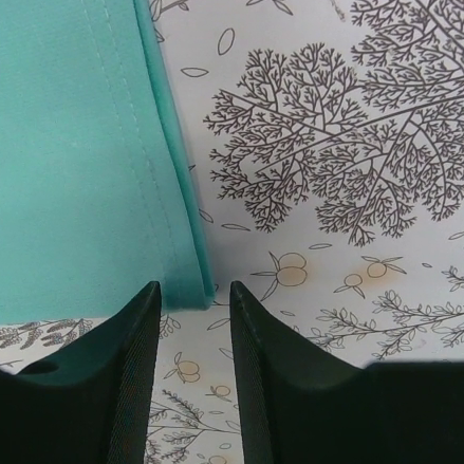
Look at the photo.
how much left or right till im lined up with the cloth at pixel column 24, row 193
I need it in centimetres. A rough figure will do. left by 6
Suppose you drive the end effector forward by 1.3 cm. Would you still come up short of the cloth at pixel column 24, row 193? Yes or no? yes
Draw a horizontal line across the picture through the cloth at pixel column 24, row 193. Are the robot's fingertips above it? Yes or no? no
